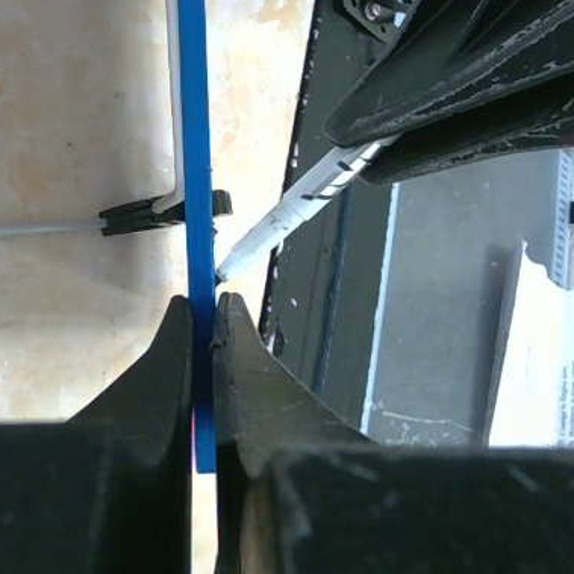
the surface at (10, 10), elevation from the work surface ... 0 centimetres
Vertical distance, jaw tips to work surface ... 17 centimetres
